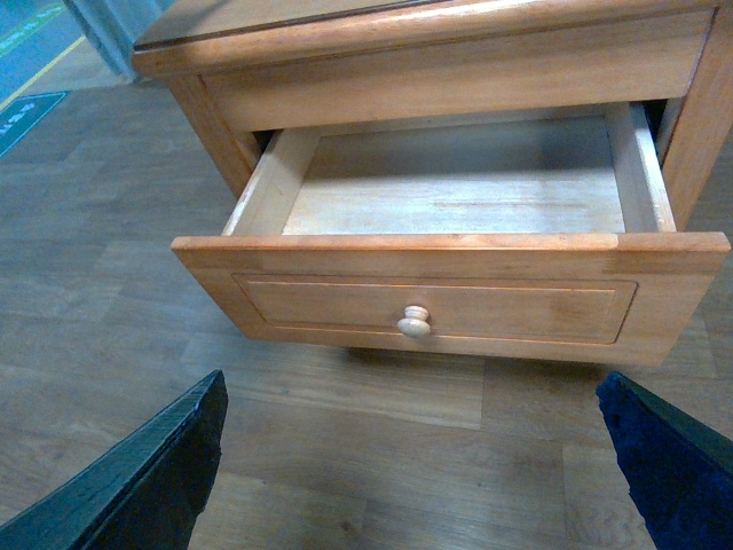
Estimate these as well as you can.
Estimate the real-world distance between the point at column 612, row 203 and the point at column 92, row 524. 453 mm.
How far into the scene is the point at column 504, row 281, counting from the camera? 307 mm.
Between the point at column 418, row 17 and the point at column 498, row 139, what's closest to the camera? The point at column 418, row 17.
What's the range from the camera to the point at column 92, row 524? 60 mm.
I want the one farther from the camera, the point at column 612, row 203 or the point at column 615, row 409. The point at column 612, row 203.
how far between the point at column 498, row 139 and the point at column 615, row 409 464 mm.
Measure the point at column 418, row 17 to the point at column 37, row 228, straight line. 1274 mm.
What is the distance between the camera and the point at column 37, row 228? 1202 mm.
